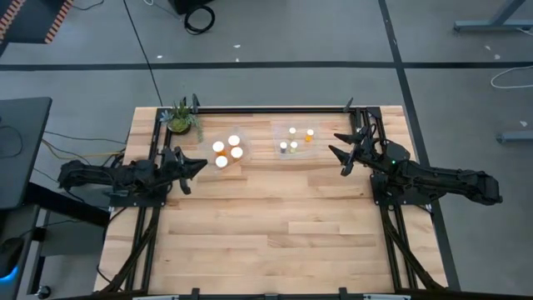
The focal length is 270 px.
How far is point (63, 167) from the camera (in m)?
0.905
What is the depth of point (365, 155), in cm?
81.5
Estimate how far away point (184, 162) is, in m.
0.895
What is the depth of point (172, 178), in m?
0.865
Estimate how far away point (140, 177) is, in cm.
78.0
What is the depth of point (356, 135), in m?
0.890
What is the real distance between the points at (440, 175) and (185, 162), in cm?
81.4
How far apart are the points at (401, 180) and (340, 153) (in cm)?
21.0
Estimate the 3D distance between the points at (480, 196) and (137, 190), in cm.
108.0
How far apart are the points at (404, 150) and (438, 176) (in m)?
0.141
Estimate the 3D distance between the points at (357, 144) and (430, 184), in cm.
26.5
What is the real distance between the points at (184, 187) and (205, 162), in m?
0.119
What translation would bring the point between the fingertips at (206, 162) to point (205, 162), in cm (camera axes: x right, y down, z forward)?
-0.4, 0.0, -0.9
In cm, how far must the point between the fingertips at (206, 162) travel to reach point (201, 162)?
1.7
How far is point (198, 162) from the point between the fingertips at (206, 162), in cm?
2.8
